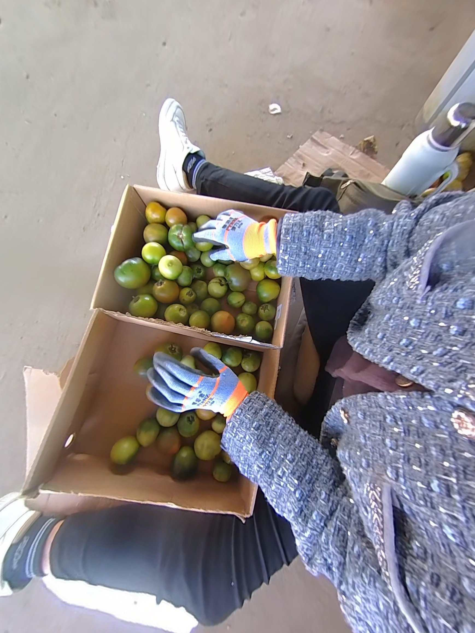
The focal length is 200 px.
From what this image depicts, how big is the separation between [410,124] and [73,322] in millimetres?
1268

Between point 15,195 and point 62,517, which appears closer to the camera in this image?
point 62,517

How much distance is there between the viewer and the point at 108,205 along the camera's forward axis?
65.0cm

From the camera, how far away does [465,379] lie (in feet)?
0.472

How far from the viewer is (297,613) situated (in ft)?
1.409

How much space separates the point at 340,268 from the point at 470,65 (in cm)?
73.7

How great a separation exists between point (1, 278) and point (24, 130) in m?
0.597

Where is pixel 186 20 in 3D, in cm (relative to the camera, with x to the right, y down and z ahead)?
(-22.3, -130.3, 88.7)

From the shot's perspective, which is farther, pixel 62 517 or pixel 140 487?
pixel 62 517

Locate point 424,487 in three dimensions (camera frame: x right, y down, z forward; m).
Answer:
(0.133, 0.122, 0.144)

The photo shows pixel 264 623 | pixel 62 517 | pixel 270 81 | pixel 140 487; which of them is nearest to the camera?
pixel 140 487

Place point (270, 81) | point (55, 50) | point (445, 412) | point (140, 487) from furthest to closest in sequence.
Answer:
point (55, 50) > point (270, 81) > point (140, 487) > point (445, 412)

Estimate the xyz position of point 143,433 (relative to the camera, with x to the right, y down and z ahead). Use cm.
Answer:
(-17.4, 21.7, 37.2)

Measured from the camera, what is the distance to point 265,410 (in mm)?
315

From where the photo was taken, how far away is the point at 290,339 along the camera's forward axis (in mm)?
543

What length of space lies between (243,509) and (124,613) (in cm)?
34.3

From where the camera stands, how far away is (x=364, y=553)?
188 millimetres

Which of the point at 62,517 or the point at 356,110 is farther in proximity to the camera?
the point at 356,110

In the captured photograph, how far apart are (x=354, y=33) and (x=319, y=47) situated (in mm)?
139

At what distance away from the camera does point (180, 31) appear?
850 millimetres

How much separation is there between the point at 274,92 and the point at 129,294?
0.922 m

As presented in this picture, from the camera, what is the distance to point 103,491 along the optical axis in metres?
0.293

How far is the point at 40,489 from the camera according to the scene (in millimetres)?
277
